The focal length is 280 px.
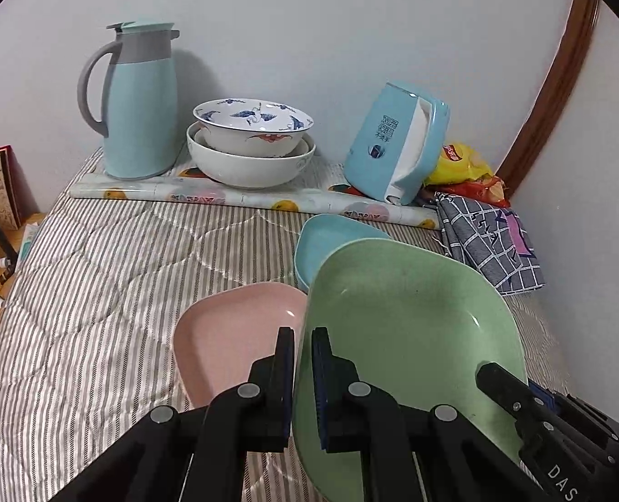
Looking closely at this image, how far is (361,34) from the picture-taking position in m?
0.382

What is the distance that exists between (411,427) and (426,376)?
9.4cm

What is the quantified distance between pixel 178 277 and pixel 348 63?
17.68 inches

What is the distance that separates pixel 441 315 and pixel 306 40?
0.466m

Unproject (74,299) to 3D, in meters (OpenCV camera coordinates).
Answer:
(-0.253, 0.049, 0.220)

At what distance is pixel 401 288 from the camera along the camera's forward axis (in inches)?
6.74

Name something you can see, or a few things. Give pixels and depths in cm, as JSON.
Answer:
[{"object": "blue plate", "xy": [329, 239], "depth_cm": 36.9}, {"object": "blue thermos jug", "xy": [137, 99], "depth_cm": 28.2}, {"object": "pink plate", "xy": [232, 335], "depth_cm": 24.8}, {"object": "blue kettle", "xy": [396, 143], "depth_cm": 40.2}]

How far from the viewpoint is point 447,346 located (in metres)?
0.159

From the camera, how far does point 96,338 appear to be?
0.673ft

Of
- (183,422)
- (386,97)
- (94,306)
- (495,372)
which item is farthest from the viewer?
(386,97)

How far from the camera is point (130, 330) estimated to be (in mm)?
224

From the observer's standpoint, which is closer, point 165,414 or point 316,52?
point 165,414

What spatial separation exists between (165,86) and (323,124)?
30.3 centimetres

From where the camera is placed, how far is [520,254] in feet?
1.503

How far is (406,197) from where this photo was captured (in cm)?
46.3

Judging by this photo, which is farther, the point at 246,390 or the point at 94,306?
the point at 94,306

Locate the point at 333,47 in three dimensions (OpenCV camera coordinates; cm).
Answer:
(4.4, -36.0, 39.6)

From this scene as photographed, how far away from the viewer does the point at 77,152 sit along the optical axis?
40.9 cm
